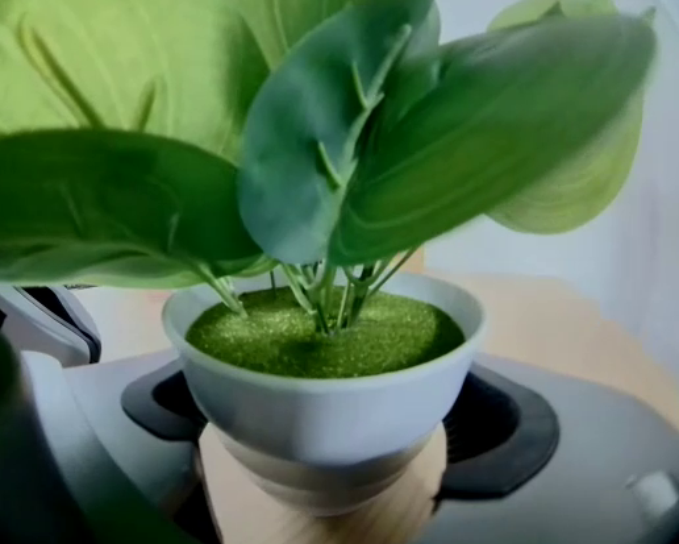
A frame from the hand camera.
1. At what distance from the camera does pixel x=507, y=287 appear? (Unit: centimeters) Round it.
33 centimeters
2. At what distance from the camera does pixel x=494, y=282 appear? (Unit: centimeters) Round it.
37 centimeters
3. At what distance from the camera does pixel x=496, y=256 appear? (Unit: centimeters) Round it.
44 centimeters
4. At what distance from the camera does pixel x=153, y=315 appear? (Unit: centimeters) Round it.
24 centimeters
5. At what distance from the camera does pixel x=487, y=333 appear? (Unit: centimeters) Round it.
20 centimeters
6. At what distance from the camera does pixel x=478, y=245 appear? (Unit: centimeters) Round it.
46 centimeters
